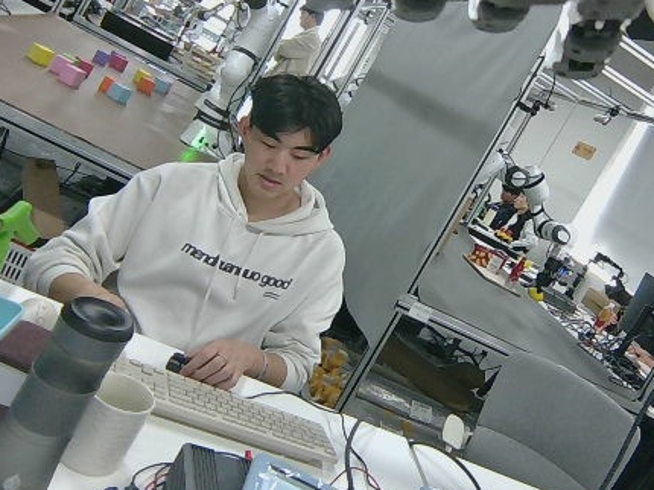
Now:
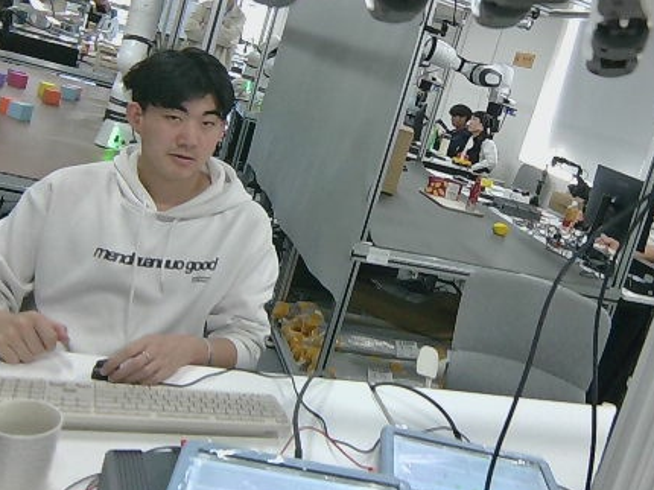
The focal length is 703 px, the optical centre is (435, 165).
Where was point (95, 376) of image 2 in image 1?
[169, 366]
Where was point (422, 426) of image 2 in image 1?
out of view
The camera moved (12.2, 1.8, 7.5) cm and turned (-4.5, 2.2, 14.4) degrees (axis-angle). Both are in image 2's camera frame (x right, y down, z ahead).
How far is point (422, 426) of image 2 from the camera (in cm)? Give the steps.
Same point in image 1: out of view, so can't triangulate
Depth by eye ≈ 109.6 cm
